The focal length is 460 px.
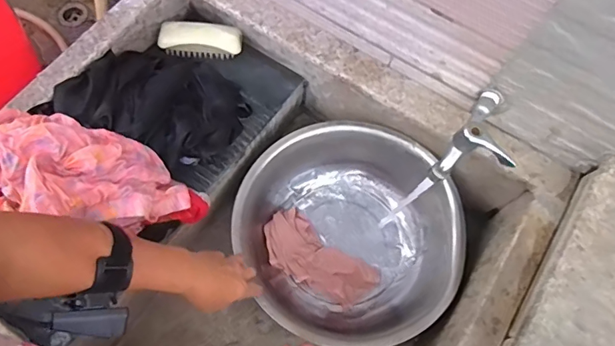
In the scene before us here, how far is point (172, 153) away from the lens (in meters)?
0.61

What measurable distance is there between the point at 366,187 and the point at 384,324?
232 mm

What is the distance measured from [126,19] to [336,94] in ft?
1.11

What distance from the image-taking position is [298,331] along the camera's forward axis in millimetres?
607

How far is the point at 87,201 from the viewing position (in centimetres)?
48.4

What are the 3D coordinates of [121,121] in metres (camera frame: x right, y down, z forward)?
(-0.245, -0.067, 0.587)

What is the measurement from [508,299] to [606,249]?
0.373 feet

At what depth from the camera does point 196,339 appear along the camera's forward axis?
0.68 metres

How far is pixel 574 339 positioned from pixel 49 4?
1036mm

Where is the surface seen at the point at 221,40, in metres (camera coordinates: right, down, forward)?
(-0.137, -0.210, 0.723)

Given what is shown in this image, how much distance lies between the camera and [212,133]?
0.65m

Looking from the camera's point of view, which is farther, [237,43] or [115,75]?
[237,43]

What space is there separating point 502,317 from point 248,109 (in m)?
0.45

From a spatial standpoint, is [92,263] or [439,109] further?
[439,109]

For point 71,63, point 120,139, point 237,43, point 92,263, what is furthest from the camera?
point 237,43

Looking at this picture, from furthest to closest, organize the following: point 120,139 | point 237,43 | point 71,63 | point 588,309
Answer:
1. point 237,43
2. point 71,63
3. point 120,139
4. point 588,309

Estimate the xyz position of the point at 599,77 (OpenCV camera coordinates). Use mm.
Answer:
(295, -96, 487)

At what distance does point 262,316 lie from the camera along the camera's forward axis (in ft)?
2.28

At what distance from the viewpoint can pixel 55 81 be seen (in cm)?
60.1

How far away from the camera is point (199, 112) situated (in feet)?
2.12

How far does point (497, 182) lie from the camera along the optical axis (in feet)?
2.22

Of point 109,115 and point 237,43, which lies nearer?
point 109,115

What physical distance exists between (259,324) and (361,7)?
47.7cm
